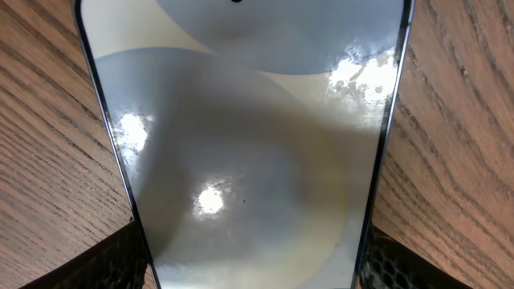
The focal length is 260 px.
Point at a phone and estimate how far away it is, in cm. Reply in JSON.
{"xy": [246, 84], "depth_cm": 6.7}
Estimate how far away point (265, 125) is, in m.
0.071
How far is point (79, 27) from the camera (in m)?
0.066
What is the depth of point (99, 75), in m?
0.069
